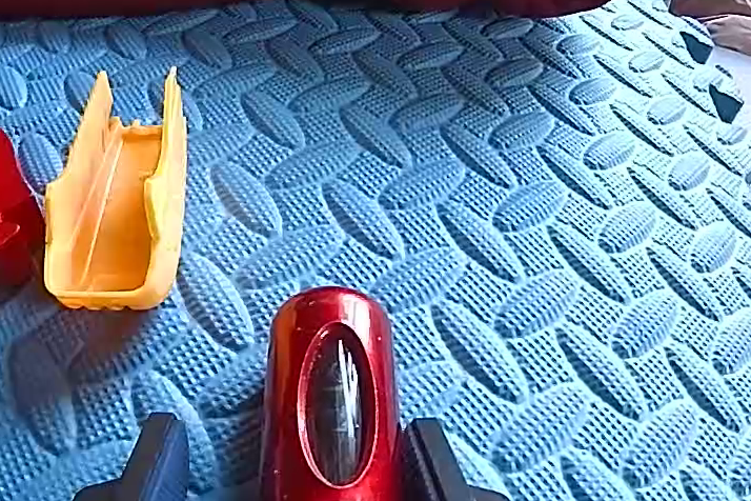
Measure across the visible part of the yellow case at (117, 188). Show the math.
Actual span ≈ 3.1 cm
Endpoints: (47, 186), (184, 190)
Span in pixels = sqrt((184 - 47)^2 + (190 - 186)^2) = 137 px
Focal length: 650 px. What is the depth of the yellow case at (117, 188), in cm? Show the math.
Depth = focal length * actual span / span in pixels = 650 * 3.1 / 137 = 14.7 cm
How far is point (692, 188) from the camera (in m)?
0.187
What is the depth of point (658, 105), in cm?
21.5
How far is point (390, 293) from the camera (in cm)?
15.5
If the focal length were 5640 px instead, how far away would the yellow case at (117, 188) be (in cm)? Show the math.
Depth = focal length * actual span / span in pixels = 5640 * 3.1 / 137 = 127.6 cm
